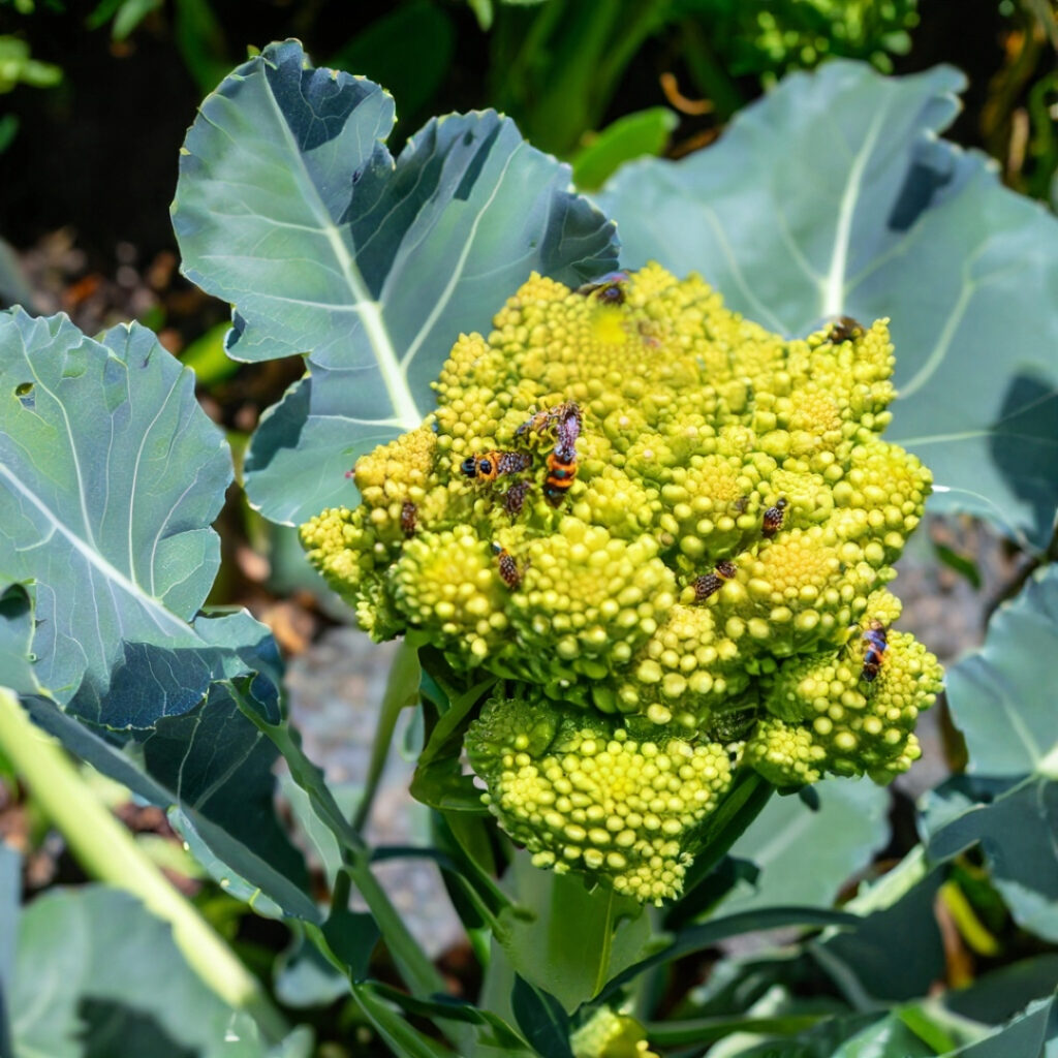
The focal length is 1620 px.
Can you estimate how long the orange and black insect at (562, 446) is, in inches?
0.7
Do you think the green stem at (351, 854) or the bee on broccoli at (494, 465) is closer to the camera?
bee on broccoli
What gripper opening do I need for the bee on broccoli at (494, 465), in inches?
0.2
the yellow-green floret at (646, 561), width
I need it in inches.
3.9
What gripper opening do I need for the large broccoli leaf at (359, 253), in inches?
3.4
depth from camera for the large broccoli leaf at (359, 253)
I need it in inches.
12.9
